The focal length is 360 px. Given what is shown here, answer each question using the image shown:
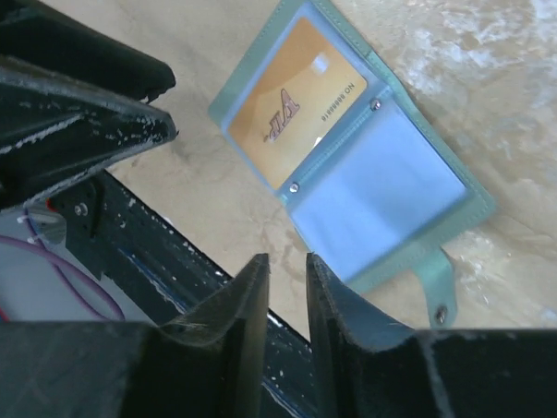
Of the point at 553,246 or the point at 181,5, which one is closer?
the point at 553,246

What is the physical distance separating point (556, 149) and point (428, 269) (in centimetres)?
8.5

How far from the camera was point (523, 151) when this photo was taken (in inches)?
6.39

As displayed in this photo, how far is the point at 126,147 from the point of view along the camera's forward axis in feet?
0.530

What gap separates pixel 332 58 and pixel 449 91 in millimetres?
61

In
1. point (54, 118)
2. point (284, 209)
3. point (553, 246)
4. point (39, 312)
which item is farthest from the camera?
point (39, 312)

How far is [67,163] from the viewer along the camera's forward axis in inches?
6.26

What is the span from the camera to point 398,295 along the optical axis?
21.7 cm

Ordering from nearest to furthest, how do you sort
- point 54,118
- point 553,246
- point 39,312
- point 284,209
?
point 54,118 → point 553,246 → point 284,209 → point 39,312

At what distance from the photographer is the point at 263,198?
9.98 inches

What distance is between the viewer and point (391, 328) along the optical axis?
0.238ft

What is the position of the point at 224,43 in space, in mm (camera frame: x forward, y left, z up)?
(235, 34, 106)

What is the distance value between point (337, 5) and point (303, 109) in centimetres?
5.5

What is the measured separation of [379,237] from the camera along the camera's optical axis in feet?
0.614

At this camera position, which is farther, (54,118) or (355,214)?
(355,214)

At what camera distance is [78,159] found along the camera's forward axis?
15.9cm

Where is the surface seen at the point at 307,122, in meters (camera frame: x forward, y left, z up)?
(0.206, -0.016, 0.049)

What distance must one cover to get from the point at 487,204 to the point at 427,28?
0.088 m

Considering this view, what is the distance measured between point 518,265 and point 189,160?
0.226 m

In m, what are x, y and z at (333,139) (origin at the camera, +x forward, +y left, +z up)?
(0.200, -0.030, 0.038)

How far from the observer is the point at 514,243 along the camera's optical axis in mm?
175

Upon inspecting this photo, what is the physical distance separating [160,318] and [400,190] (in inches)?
10.83

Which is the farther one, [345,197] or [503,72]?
[345,197]
